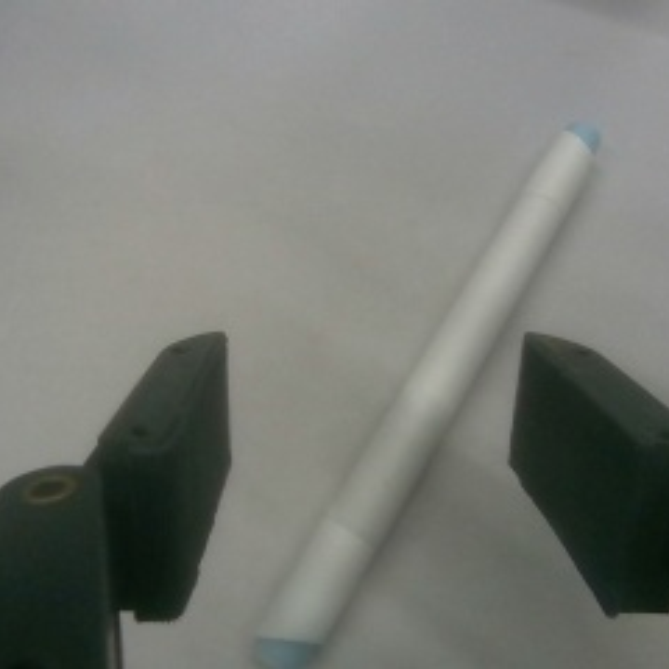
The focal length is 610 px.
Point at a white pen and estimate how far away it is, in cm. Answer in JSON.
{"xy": [316, 592], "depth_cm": 12.4}
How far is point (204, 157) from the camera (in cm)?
18.1
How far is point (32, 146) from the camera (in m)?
0.191
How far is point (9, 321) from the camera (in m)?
0.164
